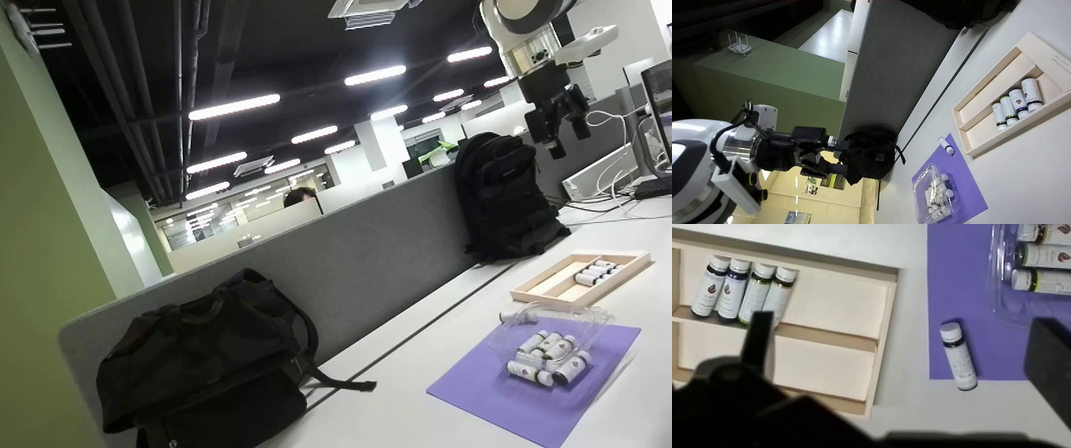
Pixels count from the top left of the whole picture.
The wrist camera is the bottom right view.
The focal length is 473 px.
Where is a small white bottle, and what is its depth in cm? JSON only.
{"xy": [959, 359], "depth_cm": 52.3}
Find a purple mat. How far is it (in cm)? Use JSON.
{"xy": [954, 238], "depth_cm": 50.2}
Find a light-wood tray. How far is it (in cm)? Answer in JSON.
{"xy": [825, 336], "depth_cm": 55.0}
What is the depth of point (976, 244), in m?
0.500
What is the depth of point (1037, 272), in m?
0.481
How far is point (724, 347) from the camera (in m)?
0.581
